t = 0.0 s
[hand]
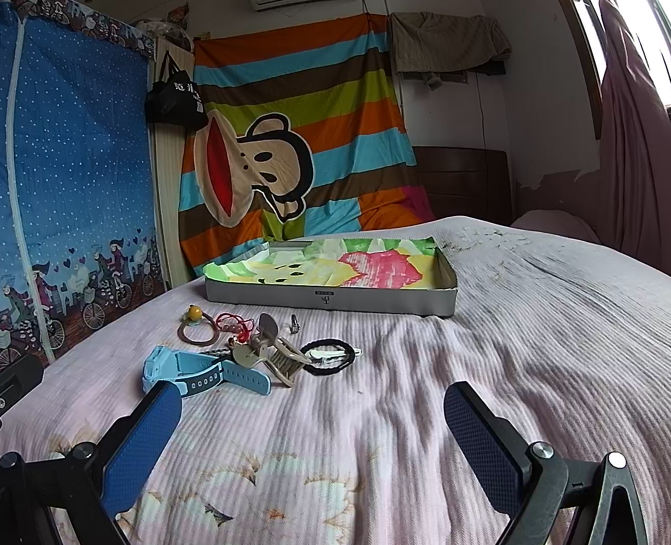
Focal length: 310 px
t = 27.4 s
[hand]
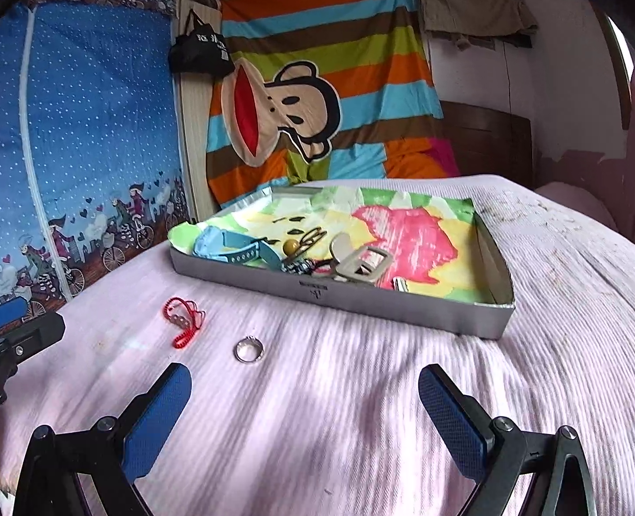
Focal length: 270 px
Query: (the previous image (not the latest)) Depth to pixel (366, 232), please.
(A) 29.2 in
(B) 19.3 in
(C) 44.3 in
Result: (A) 29.2 in
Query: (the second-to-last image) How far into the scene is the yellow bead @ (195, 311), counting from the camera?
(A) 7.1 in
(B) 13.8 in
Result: (B) 13.8 in
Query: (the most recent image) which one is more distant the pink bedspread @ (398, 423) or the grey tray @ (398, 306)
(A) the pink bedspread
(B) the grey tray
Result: (B) the grey tray
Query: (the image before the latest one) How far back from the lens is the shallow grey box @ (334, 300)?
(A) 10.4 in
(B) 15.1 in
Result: (B) 15.1 in
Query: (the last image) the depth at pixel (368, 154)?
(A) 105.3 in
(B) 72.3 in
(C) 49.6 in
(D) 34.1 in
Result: (C) 49.6 in
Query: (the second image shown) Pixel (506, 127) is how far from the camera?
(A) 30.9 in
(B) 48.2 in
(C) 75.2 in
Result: (B) 48.2 in
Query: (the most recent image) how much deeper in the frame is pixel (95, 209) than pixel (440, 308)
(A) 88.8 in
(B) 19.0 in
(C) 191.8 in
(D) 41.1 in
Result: (B) 19.0 in
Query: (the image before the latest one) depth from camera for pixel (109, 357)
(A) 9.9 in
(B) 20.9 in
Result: (A) 9.9 in
